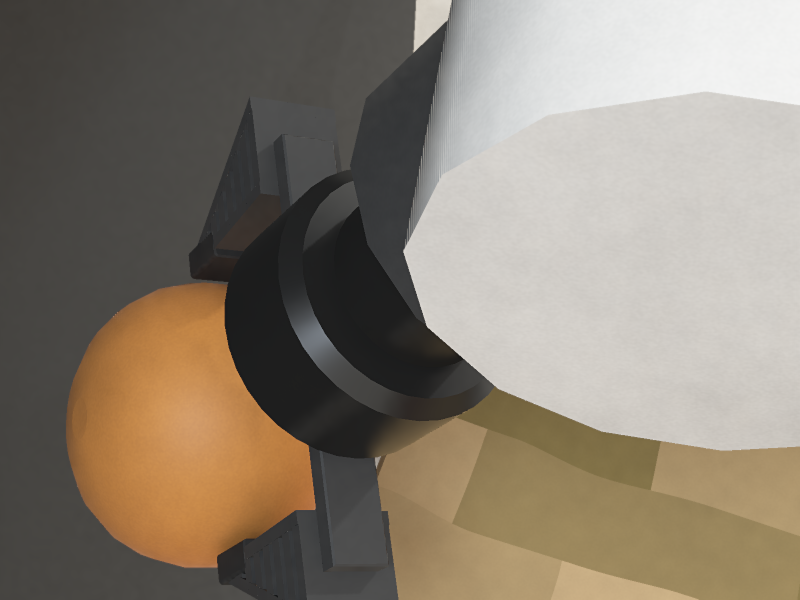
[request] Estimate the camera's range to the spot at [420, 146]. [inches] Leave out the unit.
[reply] 11.9
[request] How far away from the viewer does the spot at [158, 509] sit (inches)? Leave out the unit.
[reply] 16.5
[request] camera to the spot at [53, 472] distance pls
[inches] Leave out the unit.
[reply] 25.1
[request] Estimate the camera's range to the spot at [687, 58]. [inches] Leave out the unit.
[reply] 8.7
